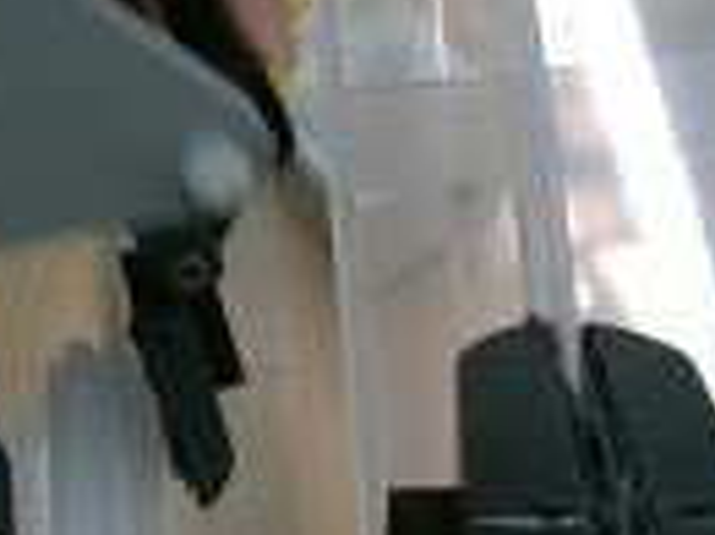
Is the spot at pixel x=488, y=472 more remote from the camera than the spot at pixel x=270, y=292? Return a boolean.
False
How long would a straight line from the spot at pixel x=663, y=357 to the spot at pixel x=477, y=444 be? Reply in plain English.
They're about 1.0 inches apart.
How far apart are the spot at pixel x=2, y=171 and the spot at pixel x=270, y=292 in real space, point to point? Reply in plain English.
I get 8.2 inches.
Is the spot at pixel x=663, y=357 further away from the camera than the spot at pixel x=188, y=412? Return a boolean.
False
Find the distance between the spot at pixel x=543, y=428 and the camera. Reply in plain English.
The spot at pixel x=543, y=428 sits about 3.6 inches away.
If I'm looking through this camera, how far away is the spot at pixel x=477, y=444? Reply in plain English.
I'd say 3.5 inches.
